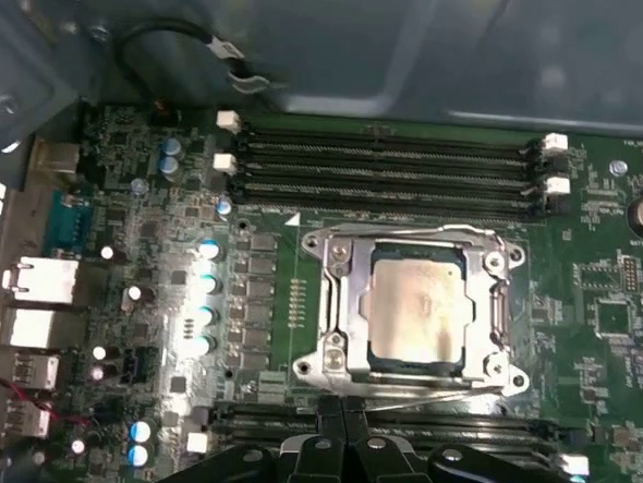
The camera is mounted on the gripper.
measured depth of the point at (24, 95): 14 cm.
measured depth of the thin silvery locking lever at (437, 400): 18 cm.
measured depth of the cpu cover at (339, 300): 19 cm.
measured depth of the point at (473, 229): 20 cm.
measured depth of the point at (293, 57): 18 cm.
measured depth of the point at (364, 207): 20 cm.
